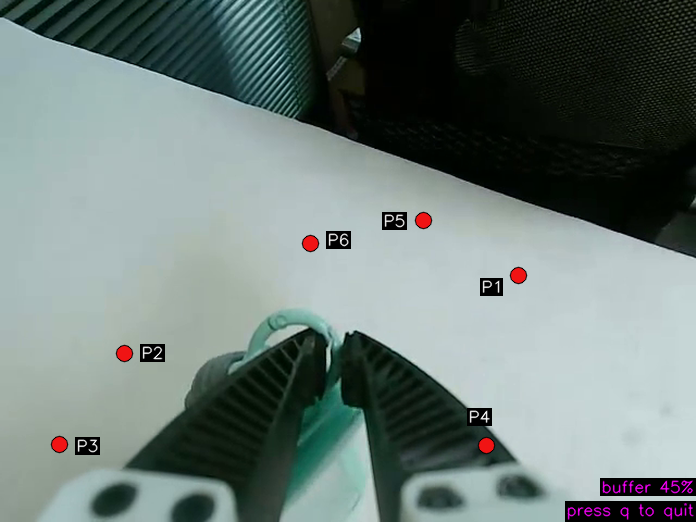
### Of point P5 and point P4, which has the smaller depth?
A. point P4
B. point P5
A

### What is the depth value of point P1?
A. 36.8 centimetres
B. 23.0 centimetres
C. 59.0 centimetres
A

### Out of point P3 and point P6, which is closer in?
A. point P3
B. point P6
A

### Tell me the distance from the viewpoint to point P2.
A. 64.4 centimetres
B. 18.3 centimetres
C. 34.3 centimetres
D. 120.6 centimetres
C

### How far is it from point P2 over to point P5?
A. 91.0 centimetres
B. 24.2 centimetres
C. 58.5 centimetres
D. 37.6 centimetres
B

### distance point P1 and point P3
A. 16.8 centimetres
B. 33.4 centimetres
B

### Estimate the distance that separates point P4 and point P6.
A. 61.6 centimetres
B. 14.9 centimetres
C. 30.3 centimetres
C

